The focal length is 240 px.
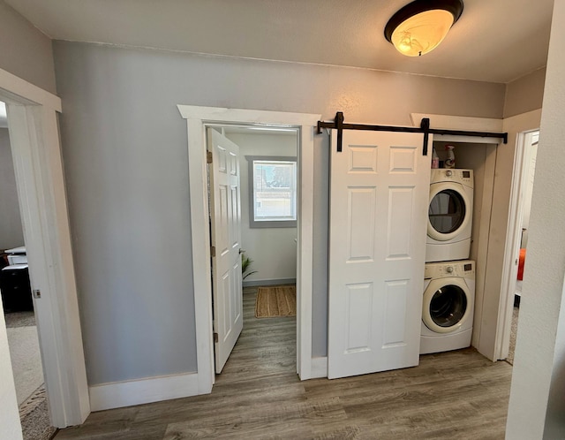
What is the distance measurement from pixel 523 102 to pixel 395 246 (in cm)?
148

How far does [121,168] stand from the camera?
1.53 meters

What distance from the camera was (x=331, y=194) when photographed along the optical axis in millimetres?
1725

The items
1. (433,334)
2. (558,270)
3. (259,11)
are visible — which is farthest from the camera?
(433,334)

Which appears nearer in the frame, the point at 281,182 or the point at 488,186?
the point at 488,186

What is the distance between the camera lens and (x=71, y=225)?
150 centimetres

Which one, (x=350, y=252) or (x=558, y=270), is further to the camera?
(x=350, y=252)

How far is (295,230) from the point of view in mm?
3873

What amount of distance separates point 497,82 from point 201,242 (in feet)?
8.66

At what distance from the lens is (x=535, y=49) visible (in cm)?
149

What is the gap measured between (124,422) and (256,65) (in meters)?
2.50

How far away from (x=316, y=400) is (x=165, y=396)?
108 cm

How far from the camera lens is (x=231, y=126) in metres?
1.69

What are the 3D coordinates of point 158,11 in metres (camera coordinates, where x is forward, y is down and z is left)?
(1.18, -1.04, 0.62)

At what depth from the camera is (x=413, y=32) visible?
1.19 m

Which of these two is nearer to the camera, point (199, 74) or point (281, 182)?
point (199, 74)

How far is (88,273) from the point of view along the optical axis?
5.10ft

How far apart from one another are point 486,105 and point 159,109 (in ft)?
8.22

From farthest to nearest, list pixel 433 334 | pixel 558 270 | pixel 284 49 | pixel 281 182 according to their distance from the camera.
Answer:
1. pixel 281 182
2. pixel 433 334
3. pixel 284 49
4. pixel 558 270

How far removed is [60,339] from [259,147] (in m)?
3.02

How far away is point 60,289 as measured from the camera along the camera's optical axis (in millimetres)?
1424

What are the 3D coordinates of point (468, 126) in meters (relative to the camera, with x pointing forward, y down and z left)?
(1.92, -0.75, -1.50)

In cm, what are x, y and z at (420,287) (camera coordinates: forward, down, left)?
(193, 55, -112)
